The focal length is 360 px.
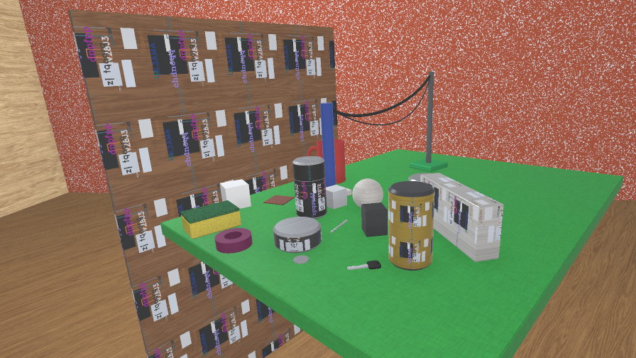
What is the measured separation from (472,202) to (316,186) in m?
0.300

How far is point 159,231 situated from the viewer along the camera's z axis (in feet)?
3.623

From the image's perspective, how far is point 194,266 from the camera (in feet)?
3.964

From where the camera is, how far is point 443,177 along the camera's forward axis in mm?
672

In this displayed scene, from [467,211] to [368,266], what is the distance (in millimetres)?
175

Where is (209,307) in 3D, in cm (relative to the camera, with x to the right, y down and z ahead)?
(-38.4, 45.5, 127.5)

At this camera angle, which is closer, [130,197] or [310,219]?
[310,219]

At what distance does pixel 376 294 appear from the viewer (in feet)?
1.584

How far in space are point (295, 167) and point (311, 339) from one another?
44.52 inches

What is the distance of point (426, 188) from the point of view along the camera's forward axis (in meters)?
0.516

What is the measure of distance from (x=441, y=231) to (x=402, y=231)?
0.522 feet

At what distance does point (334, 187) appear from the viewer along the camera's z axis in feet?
2.696

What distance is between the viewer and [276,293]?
49.8 cm

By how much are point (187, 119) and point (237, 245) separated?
0.631 m

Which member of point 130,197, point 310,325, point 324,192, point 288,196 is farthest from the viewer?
point 130,197

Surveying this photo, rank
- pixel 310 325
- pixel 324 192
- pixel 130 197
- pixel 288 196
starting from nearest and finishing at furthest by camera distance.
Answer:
pixel 310 325, pixel 324 192, pixel 288 196, pixel 130 197

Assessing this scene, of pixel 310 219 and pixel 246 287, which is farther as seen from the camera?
pixel 310 219

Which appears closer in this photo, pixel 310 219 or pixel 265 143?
pixel 310 219

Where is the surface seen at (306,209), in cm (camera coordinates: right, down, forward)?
(-2.3, 6.2, 73.8)

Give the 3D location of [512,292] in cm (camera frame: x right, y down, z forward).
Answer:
(25.4, 14.8, 47.1)

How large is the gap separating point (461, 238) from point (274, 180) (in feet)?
2.974

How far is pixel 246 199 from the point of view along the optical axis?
83.6 centimetres

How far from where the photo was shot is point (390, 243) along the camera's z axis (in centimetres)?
54.5
